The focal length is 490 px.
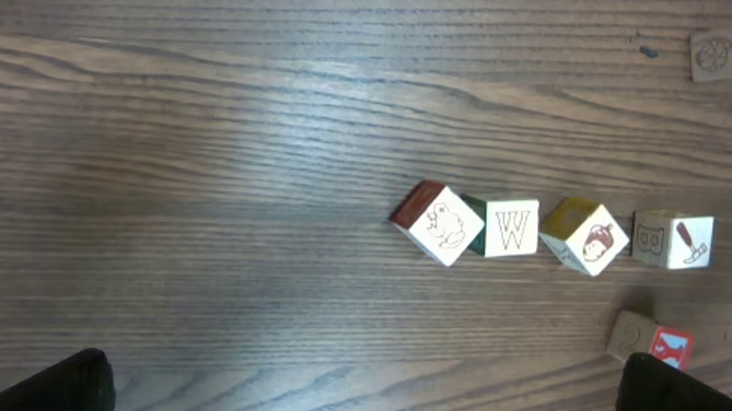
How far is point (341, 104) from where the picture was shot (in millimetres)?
253

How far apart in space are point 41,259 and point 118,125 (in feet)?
0.24

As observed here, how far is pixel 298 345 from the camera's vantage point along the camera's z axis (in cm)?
26.6

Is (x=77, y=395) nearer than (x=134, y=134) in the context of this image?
Yes

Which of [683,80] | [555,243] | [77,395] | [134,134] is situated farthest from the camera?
[683,80]

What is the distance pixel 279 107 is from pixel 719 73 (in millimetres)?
257

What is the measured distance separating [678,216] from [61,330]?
1.119ft

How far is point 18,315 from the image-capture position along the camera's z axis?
22.8 centimetres

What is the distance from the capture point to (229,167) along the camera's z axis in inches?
9.58

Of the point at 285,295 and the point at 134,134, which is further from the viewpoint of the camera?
the point at 285,295

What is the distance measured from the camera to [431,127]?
0.27 m

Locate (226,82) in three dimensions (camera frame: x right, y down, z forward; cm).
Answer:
(-6.8, -6.0, 23.7)

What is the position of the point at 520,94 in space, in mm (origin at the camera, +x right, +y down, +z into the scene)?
(87, -63, 278)

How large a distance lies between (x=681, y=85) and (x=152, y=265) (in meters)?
0.33

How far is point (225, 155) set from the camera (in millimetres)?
242

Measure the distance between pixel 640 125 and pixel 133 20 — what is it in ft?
0.95

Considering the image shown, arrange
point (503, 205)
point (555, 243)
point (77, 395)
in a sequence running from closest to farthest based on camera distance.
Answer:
1. point (77, 395)
2. point (503, 205)
3. point (555, 243)

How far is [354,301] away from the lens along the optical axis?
10.64 inches

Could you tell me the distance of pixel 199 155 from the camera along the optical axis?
0.24 metres

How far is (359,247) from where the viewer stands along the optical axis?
0.874 feet

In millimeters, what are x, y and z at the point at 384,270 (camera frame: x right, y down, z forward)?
(10, 36, 272)

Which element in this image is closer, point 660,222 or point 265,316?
point 265,316

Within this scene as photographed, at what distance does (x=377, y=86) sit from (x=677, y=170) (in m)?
0.20
